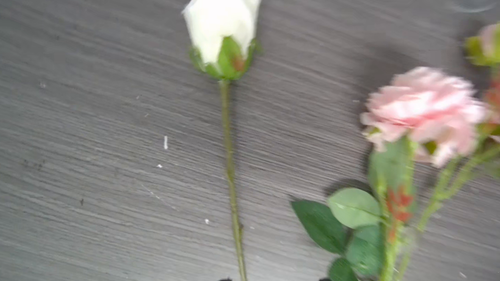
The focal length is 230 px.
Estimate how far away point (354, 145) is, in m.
0.20
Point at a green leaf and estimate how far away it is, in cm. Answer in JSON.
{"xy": [341, 273], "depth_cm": 18.2}
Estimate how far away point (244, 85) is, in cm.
19.5
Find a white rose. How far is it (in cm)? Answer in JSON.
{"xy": [221, 9], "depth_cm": 15.6}
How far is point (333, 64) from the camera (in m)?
0.20
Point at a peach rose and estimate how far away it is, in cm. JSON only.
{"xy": [426, 107], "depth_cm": 14.8}
